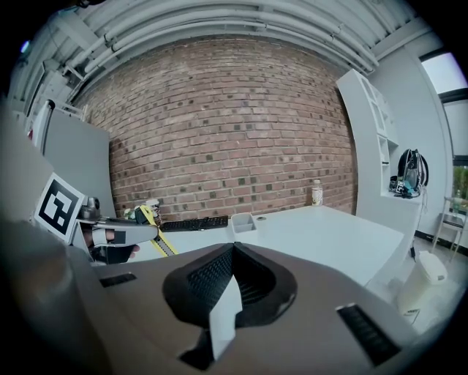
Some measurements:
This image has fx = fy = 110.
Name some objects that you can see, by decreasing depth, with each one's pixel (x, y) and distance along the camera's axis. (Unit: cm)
- clear plastic bottle: [316, 188], 64.1 cm
- black keyboard: [208, 223], 59.8 cm

